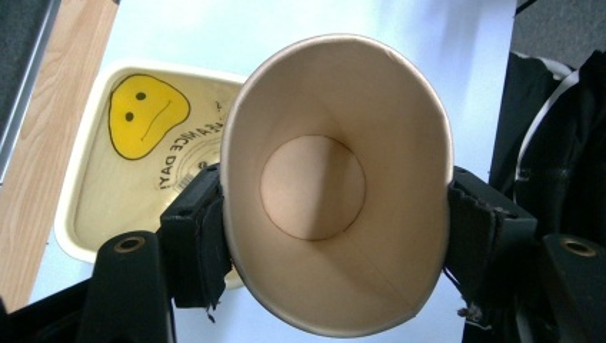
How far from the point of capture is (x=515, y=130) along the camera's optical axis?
1.316 feet

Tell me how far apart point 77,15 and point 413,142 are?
51.9cm

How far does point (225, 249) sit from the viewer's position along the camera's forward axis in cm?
8.3

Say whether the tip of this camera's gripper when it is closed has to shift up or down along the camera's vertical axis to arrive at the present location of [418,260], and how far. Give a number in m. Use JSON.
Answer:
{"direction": "down", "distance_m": 0.018}

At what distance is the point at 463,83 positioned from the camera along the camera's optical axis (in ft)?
1.24

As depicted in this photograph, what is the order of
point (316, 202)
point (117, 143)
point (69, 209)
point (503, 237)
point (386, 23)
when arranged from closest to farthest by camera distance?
point (503, 237) < point (316, 202) < point (69, 209) < point (117, 143) < point (386, 23)

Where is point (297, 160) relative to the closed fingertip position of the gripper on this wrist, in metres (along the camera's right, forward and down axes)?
(-0.012, 0.046, -0.013)

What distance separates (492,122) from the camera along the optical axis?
371 millimetres

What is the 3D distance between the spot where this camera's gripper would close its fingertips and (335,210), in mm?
47

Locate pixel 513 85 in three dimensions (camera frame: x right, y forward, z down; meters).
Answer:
(0.275, 0.401, -0.113)

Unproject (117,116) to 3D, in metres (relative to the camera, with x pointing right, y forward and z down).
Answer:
(-0.155, 0.259, -0.047)

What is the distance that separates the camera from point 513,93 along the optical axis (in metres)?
0.40

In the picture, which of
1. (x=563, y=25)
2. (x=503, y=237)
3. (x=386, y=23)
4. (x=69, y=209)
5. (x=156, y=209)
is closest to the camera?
(x=503, y=237)

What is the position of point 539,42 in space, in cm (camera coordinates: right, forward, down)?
(78.6, 102.2, -43.1)

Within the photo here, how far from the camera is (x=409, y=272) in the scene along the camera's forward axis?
9.1 cm

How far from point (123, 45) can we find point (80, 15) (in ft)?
0.32

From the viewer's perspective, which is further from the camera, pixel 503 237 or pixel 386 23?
pixel 386 23

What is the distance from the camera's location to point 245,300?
14.05 inches

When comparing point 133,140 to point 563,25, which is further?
point 563,25

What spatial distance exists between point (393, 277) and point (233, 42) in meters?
0.38

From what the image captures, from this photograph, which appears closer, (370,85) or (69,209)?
(370,85)

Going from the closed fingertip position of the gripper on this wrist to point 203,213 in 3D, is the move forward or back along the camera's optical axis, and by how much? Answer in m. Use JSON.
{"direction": "back", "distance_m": 0.042}

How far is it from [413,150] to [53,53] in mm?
520

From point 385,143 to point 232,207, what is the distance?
6.4 centimetres

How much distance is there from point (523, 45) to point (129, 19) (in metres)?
1.17

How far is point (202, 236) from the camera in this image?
7.0 cm

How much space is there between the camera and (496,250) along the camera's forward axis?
6.8 cm
